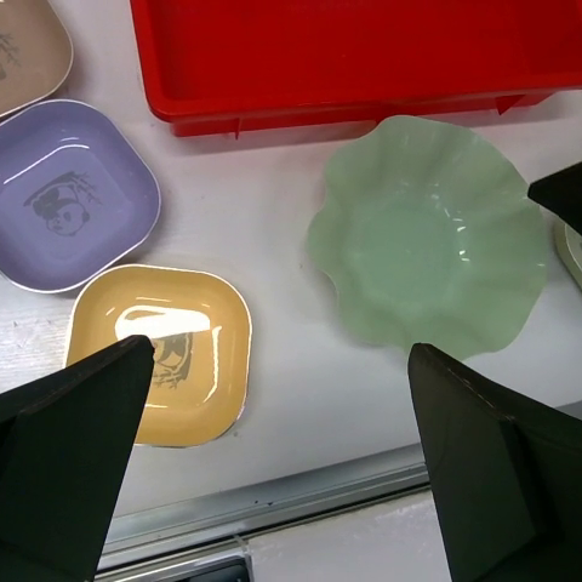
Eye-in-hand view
After a horizontal flip (left swapped with right), which half of the image would the small green dish located at <427, 237> be in, right or left? -> left
Which side of the frame, right or left, is free of the yellow plate located at <193, 314>? -> right
To look directly at the yellow plate located at <193, 314>, should a person sharing the camera's viewpoint turn right or left? -> left
